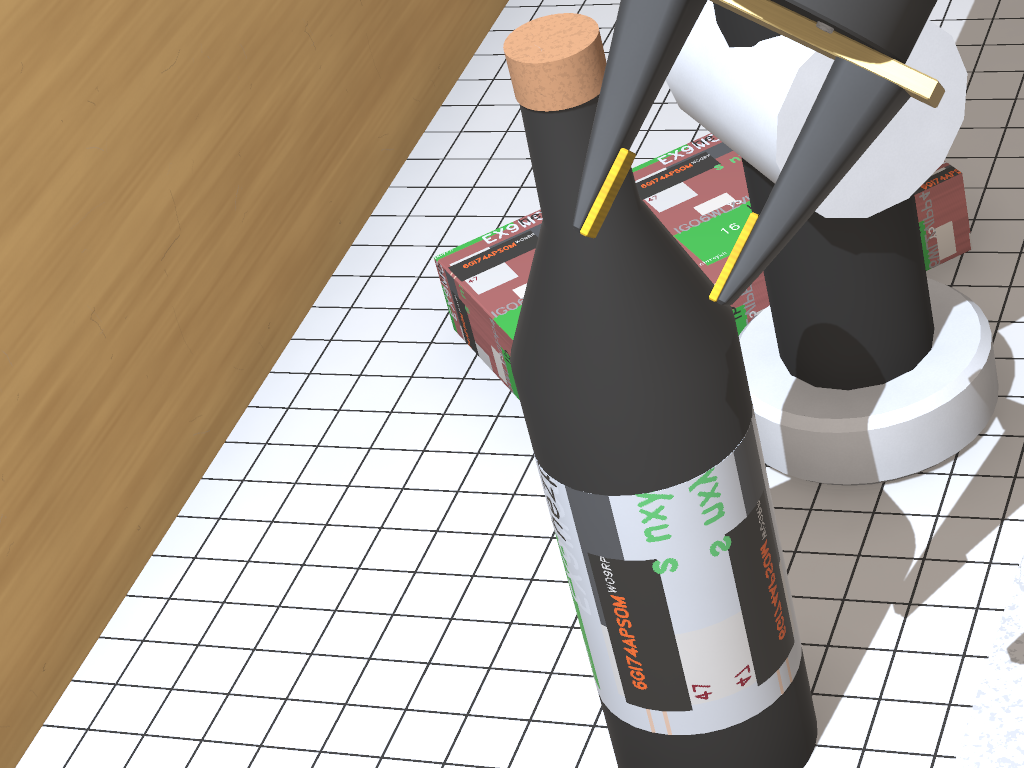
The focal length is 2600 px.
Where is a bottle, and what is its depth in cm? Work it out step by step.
Pixel: (649, 455)
Edge pixels: (526, 422), (746, 377)
Size in pixels = √((746 - 526)² + (422 - 377)²) = 225 px
Physical size ≈ 7.4 cm
Depth = focal length · physical size / size in pixels = 2600 · 7.4 / 225 = 85.5 cm
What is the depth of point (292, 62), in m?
1.24
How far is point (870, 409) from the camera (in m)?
1.05
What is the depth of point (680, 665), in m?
0.90
